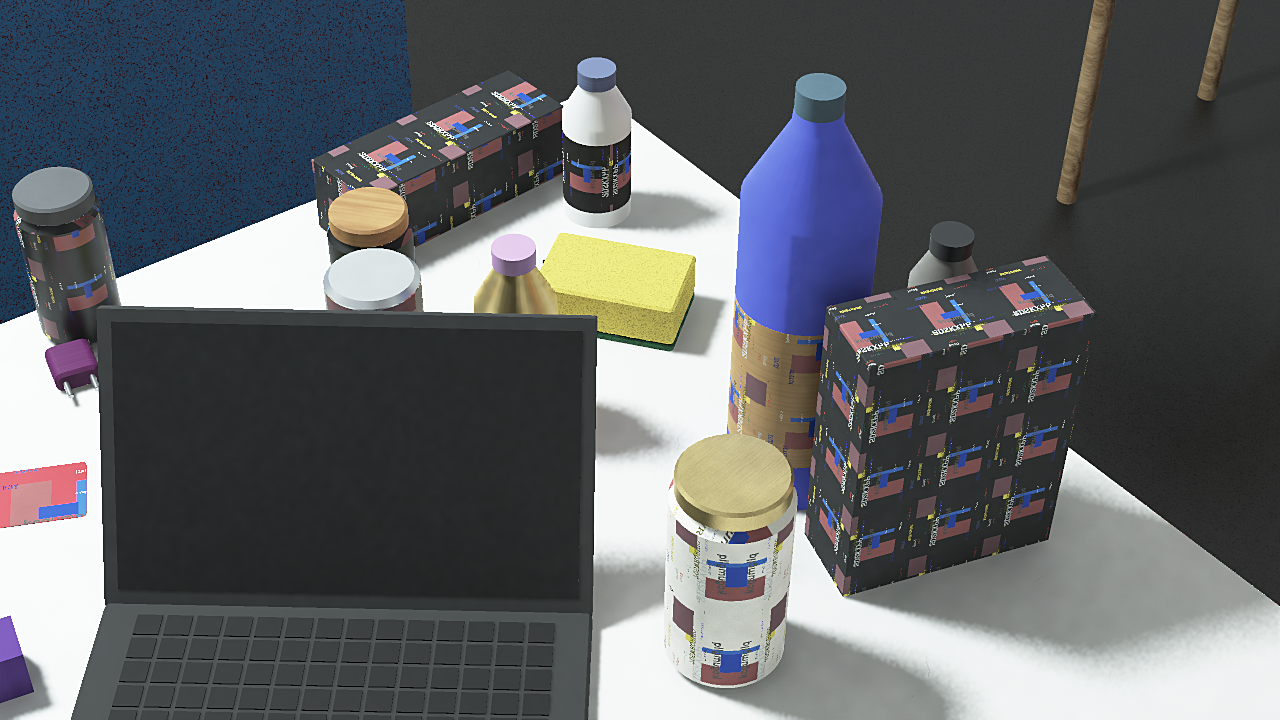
the box at pixel (x=944, y=421) distance to camera - 4 ft
the plug at pixel (x=72, y=365) z distance from camera - 5 ft
the bottle at pixel (x=798, y=268) z-depth - 4 ft
est. distance the plug at pixel (x=72, y=365) to the box at pixel (x=944, y=421) - 2 ft
the spot at (x=895, y=182) camera distance - 9 ft
the spot at (x=469, y=229) z distance from camera - 5 ft
the spot at (x=1251, y=284) distance to camera - 9 ft
